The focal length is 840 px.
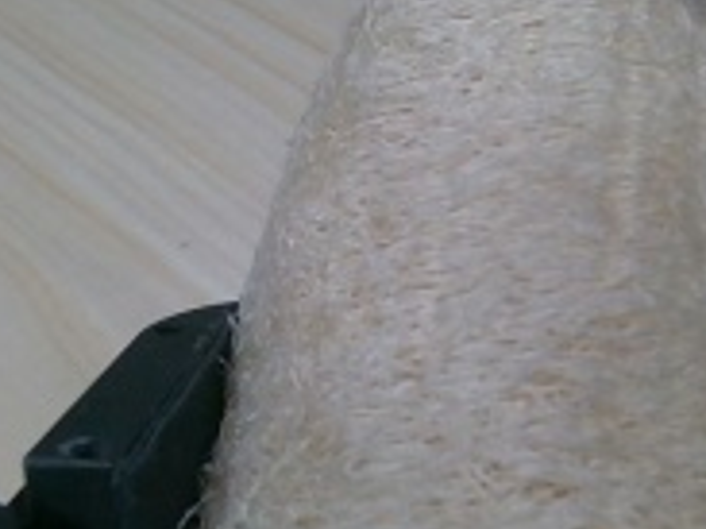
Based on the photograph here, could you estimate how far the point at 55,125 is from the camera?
23.6cm

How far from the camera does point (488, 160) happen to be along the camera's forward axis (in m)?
0.076

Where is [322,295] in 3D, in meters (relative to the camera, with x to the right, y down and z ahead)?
(-0.003, 0.003, 0.075)

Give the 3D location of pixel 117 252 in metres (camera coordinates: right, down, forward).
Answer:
(-0.056, -0.003, 0.208)

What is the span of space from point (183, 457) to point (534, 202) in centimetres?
3.8

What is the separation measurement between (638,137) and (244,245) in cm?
13.9

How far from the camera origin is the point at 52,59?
0.825 feet

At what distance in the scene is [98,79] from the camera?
9.65 inches

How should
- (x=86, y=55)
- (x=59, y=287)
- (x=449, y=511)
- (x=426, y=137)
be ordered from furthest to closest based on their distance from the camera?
(x=86, y=55), (x=59, y=287), (x=426, y=137), (x=449, y=511)

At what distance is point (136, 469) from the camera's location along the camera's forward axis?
0.067 meters

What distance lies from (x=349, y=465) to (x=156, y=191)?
165mm

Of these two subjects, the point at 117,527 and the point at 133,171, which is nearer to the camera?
the point at 117,527

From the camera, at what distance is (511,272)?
0.227 feet

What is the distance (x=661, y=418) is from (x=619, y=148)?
0.087 feet

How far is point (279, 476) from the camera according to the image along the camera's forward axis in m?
0.067

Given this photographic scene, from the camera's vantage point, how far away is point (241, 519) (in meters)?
0.068

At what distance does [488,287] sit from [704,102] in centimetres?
3.3

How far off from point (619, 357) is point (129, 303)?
153mm

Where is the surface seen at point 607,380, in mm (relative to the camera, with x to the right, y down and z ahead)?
(20, 9, 63)

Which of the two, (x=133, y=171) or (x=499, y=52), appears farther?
(x=133, y=171)

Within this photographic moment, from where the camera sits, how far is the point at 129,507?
6.7cm

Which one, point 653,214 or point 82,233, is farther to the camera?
point 82,233

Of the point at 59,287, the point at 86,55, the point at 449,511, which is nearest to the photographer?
the point at 449,511
